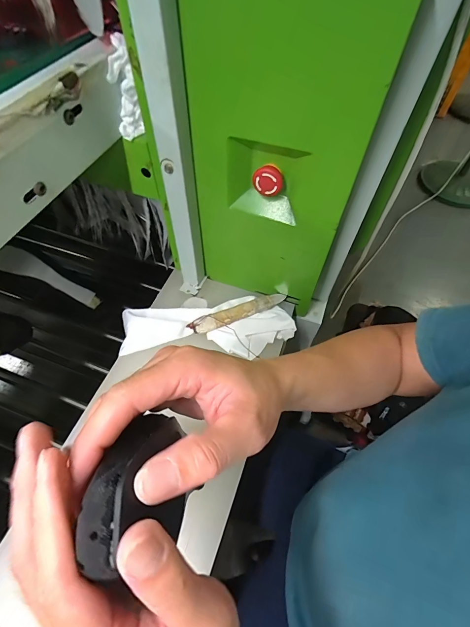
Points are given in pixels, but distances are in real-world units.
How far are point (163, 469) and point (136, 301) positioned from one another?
519 millimetres

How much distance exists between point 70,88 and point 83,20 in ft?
0.374

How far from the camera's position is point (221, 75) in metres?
0.460

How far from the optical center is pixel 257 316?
0.519m

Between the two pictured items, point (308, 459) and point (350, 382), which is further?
point (308, 459)

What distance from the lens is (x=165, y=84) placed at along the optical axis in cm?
29.5

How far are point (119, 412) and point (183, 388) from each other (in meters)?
0.038

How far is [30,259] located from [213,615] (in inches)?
23.63

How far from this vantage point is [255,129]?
1.781 feet

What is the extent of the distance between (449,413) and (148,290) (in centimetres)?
53.8

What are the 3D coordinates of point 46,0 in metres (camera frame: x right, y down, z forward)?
(-0.198, -0.330, 0.331)

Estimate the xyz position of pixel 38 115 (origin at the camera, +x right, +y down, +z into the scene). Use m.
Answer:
(-0.173, -0.175, 0.278)

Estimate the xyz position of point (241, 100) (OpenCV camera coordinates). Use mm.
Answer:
(10, -331, 490)

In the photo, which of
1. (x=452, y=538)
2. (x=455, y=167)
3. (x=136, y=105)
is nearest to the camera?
(x=452, y=538)

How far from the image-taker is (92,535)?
0.136 metres

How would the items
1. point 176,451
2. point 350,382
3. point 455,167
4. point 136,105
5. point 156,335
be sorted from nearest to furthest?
point 176,451
point 350,382
point 136,105
point 156,335
point 455,167

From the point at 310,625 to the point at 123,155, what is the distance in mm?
620

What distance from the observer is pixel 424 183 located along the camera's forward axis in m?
1.837

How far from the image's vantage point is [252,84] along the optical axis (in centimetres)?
44.6

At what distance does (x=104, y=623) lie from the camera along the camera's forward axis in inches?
5.37

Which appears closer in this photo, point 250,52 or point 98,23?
point 98,23

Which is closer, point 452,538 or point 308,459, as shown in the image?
point 452,538

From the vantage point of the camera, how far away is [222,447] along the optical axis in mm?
167
